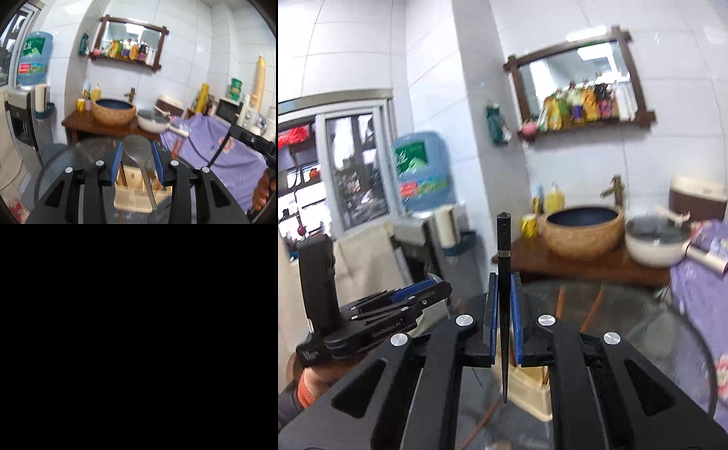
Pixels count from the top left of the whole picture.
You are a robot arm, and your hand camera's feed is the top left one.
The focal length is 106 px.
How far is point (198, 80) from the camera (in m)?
1.18
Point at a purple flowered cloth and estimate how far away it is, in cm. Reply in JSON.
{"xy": [215, 143], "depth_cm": 70.7}
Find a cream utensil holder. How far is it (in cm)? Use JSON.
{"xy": [133, 198], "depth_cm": 21.6}
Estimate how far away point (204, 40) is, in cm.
97.5
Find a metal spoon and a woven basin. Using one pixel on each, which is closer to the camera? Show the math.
Metal spoon: pixel (138, 152), depth ≈ 12.6 cm
Woven basin: pixel (113, 110), depth ≈ 73.2 cm
Compare the depths: 12.6 < 73.2
Answer: metal spoon
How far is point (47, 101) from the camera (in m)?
0.62
